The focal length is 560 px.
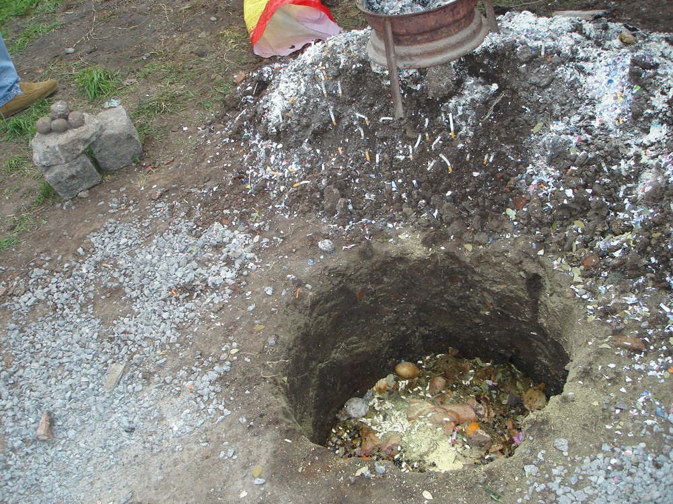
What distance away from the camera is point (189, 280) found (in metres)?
3.80

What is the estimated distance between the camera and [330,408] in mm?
4012

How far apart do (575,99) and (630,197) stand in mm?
812

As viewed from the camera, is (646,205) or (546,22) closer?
(646,205)

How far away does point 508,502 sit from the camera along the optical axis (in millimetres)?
2607

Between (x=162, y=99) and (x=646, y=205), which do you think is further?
(x=162, y=99)

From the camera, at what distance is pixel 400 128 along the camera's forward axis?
4066mm

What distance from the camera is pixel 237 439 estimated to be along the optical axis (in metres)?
3.02

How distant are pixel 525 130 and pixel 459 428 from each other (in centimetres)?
209

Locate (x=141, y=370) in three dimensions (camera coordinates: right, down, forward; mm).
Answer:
(-1198, 731, 3414)

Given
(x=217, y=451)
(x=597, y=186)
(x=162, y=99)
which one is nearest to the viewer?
(x=217, y=451)

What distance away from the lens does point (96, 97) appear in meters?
5.57

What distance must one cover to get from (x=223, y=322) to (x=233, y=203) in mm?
1075

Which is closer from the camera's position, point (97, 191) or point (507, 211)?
point (507, 211)

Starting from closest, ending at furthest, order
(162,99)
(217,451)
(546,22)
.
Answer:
1. (217,451)
2. (546,22)
3. (162,99)

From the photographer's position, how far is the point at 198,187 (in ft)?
14.6

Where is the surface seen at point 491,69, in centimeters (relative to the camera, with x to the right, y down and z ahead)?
(112, -132, 400)

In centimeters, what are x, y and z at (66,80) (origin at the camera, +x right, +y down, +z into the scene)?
(-286, -182, 589)

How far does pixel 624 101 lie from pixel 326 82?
212 cm

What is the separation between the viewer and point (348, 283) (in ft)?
12.5

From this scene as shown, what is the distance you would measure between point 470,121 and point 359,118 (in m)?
0.83

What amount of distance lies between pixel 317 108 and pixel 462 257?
1.64 m

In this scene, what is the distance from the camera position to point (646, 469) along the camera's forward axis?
259 centimetres
